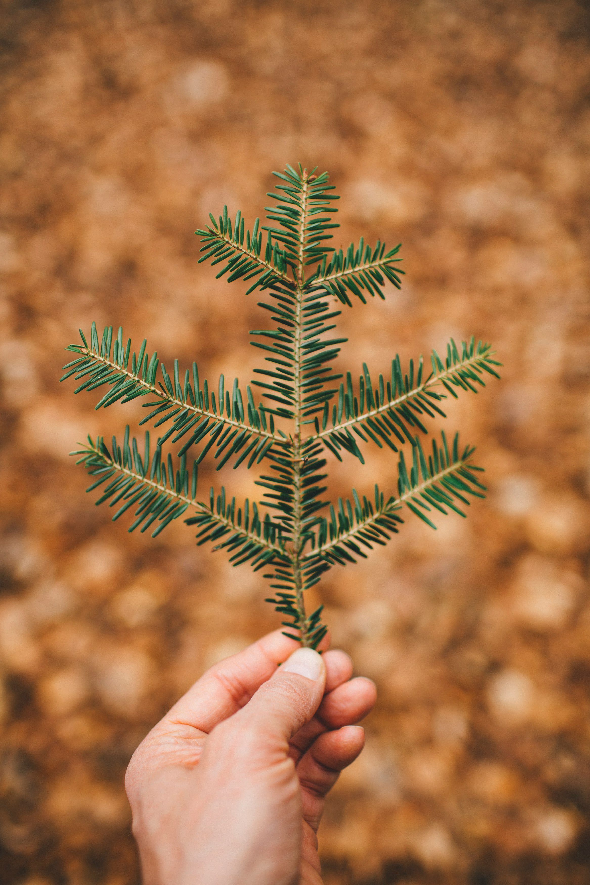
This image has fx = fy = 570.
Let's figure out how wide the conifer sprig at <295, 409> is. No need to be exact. 0.18 meters
